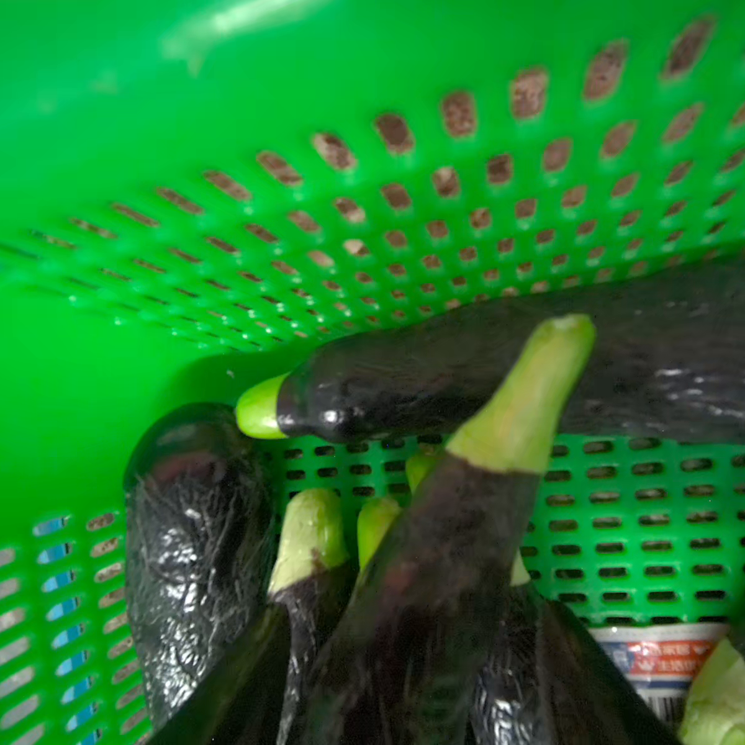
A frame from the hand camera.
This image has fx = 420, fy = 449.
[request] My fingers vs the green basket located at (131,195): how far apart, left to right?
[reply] Left by 0.037 meters
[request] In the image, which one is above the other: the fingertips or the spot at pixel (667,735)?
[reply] The fingertips
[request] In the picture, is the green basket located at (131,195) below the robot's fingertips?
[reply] No
